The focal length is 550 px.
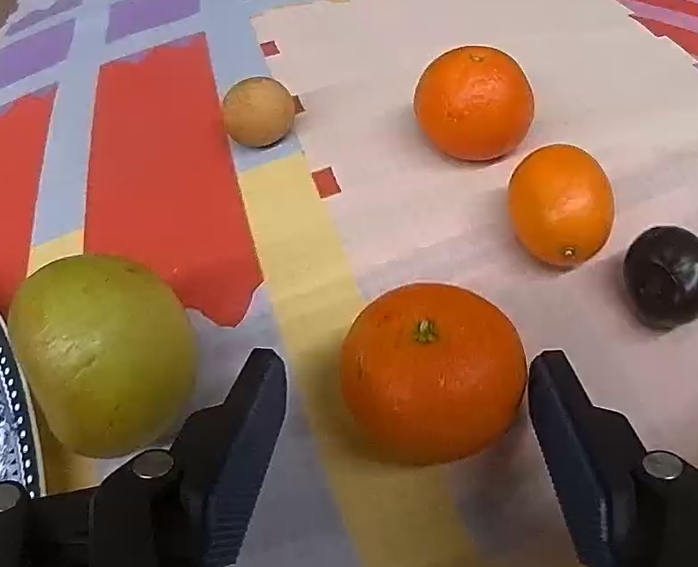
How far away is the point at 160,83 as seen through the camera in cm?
23.1

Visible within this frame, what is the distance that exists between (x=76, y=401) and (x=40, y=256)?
0.317 feet

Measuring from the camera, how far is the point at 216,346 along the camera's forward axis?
147mm

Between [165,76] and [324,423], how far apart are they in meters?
0.185

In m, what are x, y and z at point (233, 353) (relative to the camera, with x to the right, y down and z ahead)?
(-0.031, 0.019, 0.145)

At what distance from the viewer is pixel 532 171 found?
0.452ft

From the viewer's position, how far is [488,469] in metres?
0.118

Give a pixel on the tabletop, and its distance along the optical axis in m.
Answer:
(589, 20), 0.230 m

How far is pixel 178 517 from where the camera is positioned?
76 mm

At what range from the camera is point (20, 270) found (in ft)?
0.566

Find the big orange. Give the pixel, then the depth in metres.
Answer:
(431, 373), 0.104 metres

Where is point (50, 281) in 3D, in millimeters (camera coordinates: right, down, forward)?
(-66, 1, 108)

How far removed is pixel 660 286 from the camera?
12.2 centimetres

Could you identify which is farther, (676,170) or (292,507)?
(676,170)

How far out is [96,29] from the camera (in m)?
0.281

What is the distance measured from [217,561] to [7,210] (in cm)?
18.3

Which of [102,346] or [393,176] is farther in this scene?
[393,176]

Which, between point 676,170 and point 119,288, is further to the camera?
point 676,170

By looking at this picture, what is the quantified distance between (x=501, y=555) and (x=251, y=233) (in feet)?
0.384
